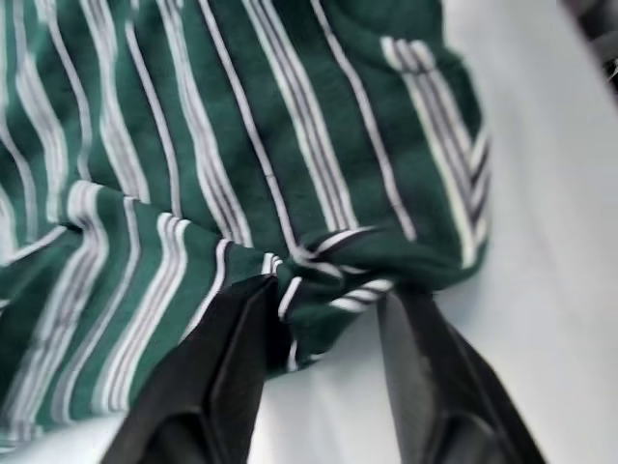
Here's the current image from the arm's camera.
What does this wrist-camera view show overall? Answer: A dark green striped piece of fabric lies folded and bunched on a pale, smooth surface. Two black gripper fingers reach in from the bottom of the view, with a crumpled part of the fabric between their tips.
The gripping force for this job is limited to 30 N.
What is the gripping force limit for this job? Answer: The gripping force limit is 30 N.
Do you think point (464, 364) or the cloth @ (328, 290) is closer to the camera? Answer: Comparing how far point (464, 364) and the cloth @ (328, 290) are from the camera, the nearer is point (464, 364).
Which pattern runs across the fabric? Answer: White or pale stripes
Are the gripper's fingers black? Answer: Yes, both of the gripper's fingers are black.
